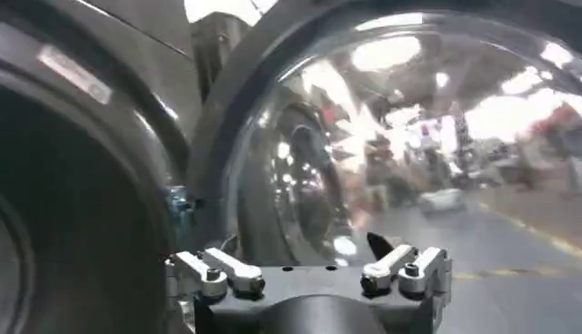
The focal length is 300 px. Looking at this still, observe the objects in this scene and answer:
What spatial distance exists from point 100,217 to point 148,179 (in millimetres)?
68

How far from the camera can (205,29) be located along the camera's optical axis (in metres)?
0.624

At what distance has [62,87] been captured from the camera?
32.4cm

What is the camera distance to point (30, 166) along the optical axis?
0.314 meters

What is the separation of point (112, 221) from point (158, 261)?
0.245ft

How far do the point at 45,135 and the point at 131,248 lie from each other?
0.156 m

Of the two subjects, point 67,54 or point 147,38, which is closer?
point 67,54

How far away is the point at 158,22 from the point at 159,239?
346 millimetres

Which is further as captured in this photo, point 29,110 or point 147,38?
point 147,38

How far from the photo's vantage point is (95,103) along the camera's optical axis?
0.346 m

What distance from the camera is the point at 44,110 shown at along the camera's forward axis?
0.315m

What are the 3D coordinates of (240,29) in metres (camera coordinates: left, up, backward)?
(0.114, 0.313, -0.662)

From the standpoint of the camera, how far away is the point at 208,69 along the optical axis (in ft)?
1.995

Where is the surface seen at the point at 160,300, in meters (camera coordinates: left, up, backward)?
(0.162, -0.161, -0.368)

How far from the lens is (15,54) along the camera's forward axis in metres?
0.290

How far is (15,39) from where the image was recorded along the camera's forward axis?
0.286 m
